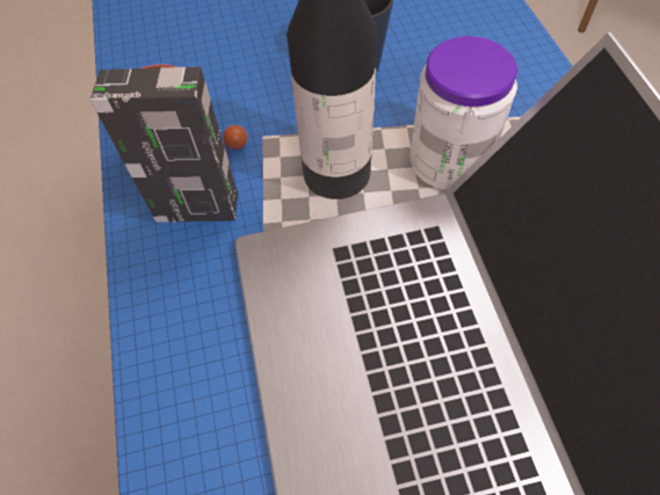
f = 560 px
Prompt: I want to know how far the box seen at (168, 142) is from the camera. Reply in plain English.
Response: Relative to the camera, the box seen at (168, 142) sits at a depth of 48.6 centimeters.

Prompt: How far off is the laptop seen at (541, 333) from whoever took this picture? Reply in plain English.
Response: The range from the camera to the laptop seen at (541, 333) is 47.2 centimeters.

Prompt: I'd like the distance from the camera to the jar seen at (461, 107). Reply in plain English.
Response: The range from the camera to the jar seen at (461, 107) is 50.1 centimeters.

Prompt: Does the point at (506, 108) appear closer to the camera than the ball seen at (234, 137) in this picture? Answer yes or no.
Response: Yes.

